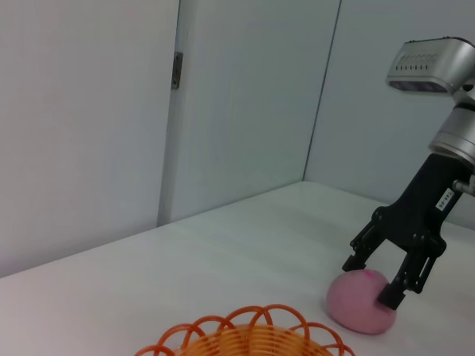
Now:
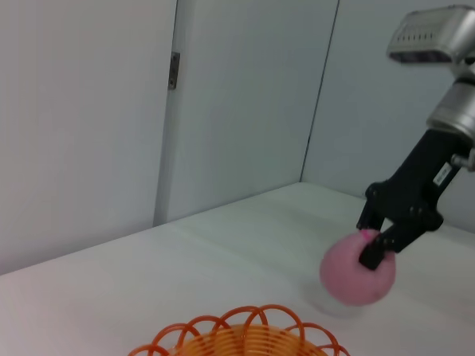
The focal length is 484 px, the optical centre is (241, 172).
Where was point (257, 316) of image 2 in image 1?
[262, 316]
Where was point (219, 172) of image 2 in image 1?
[222, 172]
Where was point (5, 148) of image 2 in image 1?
[10, 149]
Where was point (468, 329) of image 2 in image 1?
[473, 328]
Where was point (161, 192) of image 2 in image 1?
[165, 192]
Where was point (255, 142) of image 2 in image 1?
[258, 142]
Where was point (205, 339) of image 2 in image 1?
[210, 339]
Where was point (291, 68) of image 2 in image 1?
[294, 68]
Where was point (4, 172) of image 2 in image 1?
[8, 173]
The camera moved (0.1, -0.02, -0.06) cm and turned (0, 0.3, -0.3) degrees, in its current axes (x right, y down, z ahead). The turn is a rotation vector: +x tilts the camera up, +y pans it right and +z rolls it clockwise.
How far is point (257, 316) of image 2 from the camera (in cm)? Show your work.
Same point in image 1: (262, 316)
Lens distortion: small
With the camera's turn undone = (262, 316) rotated by (0, -0.3, 0.3) degrees = (259, 316)
Parallax in x = 259 - 257 = 2 px, too small to triangulate
Depth by eye: about 44.9 cm
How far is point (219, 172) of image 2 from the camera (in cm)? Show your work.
Same point in image 1: (222, 172)
Lens distortion: small
With the camera's turn undone = (222, 172) rotated by (0, -0.3, 0.3) degrees = (219, 172)
Parallax in x = 219 - 219 = 0 px, too small to triangulate
Depth by eye: about 70.7 cm
